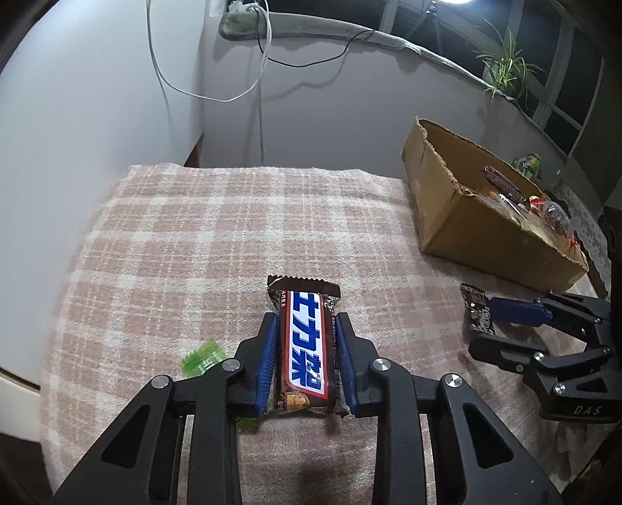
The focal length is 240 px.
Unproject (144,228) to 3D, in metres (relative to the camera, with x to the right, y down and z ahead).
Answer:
(-0.121, -0.022, 0.148)

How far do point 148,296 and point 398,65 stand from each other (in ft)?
2.207

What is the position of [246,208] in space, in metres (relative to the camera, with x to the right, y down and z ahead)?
(-0.046, -0.038, 0.176)

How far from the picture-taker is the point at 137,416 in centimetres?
4.8

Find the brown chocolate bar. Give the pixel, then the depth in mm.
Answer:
(305, 346), 102 mm

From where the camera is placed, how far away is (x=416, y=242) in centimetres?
18.4

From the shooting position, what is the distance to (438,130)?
23.2cm

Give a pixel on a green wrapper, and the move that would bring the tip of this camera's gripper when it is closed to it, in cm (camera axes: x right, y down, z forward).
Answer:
(202, 356), offset (-5.1, 1.4, -2.7)

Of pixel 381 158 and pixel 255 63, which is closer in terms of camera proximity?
pixel 255 63

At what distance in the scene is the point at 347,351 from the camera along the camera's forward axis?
88 millimetres

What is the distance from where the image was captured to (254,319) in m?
0.126

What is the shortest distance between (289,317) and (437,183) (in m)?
0.145

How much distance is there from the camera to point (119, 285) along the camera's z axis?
119mm

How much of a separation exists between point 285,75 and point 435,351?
1.958ft

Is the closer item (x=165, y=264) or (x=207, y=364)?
(x=207, y=364)

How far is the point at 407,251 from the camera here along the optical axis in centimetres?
17.4

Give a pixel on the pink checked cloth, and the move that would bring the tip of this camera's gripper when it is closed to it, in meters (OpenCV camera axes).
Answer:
[194, 241], offset (-0.076, -0.046, 0.019)

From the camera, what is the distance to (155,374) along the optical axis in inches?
3.75

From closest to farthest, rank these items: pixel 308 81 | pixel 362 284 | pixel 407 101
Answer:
1. pixel 362 284
2. pixel 308 81
3. pixel 407 101
